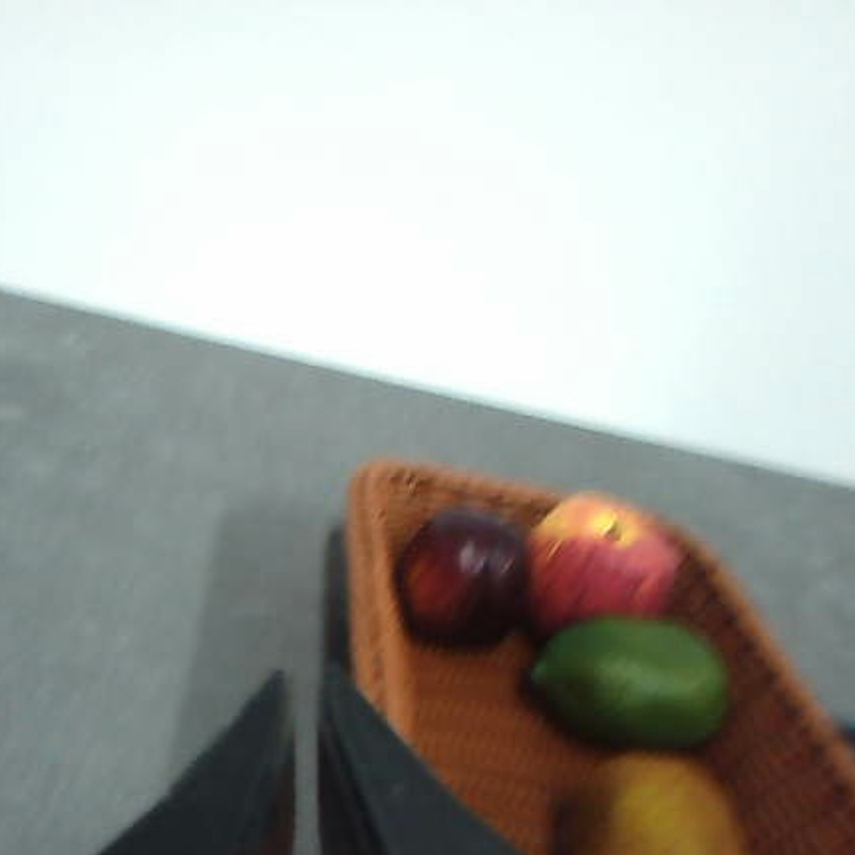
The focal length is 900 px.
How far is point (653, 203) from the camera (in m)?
0.695
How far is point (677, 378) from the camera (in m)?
0.769
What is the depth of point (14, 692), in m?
0.354
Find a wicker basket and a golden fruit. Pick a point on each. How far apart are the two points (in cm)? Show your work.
Wicker basket: pixel (452, 738), depth ~ 37.7 cm
Golden fruit: pixel (661, 846), depth ~ 29.0 cm
Offset in the image plane ~ 5.3 cm
Depth offset = 37.7 - 29.0 = 8.7 cm
Straight-line distance = sqrt(offset in the image plane**2 + depth offset**2) = sqrt(5.3**2 + 8.7**2) = 10.2 cm
